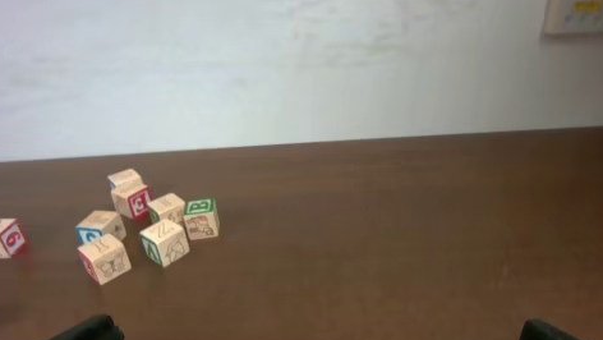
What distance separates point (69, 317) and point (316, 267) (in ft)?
0.689

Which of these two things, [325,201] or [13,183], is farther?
[13,183]

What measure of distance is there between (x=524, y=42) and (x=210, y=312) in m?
0.536

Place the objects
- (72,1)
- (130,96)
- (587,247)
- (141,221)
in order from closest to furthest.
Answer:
(587,247), (141,221), (72,1), (130,96)

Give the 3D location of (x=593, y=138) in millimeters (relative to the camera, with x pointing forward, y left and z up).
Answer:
(588, -426, 46)

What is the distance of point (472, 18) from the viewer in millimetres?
555

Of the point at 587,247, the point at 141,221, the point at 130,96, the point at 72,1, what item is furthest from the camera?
the point at 130,96

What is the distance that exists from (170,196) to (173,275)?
0.102 metres

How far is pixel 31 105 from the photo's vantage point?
610mm

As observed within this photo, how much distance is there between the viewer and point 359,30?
562mm

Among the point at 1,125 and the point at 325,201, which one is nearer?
the point at 325,201

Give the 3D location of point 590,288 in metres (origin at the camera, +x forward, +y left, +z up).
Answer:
(0.327, -0.238, -0.097)

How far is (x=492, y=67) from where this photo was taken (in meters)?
0.584

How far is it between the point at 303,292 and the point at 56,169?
45.6 cm

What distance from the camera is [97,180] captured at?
0.568 m

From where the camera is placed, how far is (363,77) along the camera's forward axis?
0.591 m

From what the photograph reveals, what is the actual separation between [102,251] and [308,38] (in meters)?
0.367

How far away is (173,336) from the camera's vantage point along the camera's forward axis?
0.316 metres

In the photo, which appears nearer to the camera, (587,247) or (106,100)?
(587,247)

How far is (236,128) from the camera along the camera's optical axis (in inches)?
24.64

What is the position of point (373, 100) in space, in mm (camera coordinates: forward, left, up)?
(607, -106, 101)

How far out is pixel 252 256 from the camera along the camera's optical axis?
15.63 inches

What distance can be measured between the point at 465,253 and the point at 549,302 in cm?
8.0
